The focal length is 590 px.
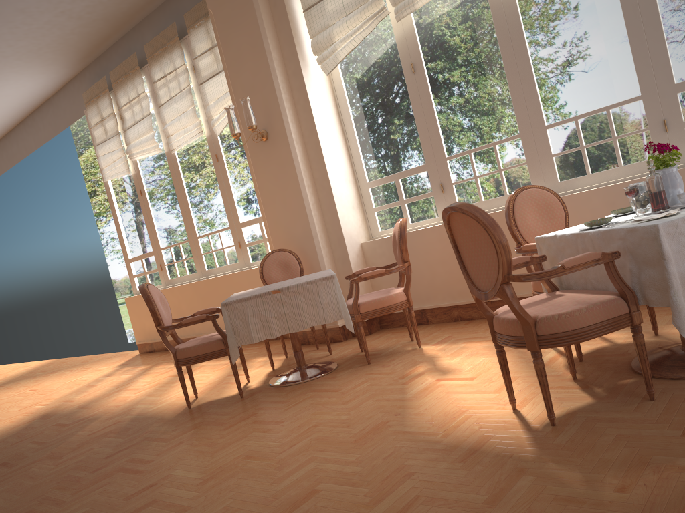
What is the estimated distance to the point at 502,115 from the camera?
4.41 m

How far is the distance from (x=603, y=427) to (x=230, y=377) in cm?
332

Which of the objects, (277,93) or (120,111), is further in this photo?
(120,111)

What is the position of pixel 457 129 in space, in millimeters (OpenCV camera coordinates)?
(907, -1054, 4664)

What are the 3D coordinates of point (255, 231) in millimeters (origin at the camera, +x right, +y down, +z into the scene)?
(-939, -350, 6426)

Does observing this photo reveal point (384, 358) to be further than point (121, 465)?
Yes

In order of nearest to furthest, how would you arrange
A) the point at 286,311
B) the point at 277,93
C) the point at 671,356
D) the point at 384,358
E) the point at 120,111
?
the point at 671,356
the point at 286,311
the point at 384,358
the point at 277,93
the point at 120,111

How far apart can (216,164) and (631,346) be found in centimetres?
484

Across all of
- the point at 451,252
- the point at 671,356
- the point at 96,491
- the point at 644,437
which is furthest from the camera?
the point at 451,252

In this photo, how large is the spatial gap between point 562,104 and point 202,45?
12.9 feet

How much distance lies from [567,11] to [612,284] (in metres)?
2.41

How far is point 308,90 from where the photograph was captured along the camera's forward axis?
5118mm

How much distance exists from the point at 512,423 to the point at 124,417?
3.06m

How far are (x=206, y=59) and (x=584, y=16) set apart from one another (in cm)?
391

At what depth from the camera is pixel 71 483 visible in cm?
310

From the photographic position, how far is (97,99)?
309 inches

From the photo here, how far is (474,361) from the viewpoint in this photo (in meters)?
3.51

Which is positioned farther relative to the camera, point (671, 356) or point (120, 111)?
point (120, 111)

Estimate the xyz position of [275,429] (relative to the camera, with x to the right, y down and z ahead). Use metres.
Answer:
(-0.36, 0.88, 3.16)

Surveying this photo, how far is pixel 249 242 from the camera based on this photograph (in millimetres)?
6532

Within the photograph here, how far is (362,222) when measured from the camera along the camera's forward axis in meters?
5.39

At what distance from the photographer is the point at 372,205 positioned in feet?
17.5

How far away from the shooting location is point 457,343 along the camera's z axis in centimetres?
408
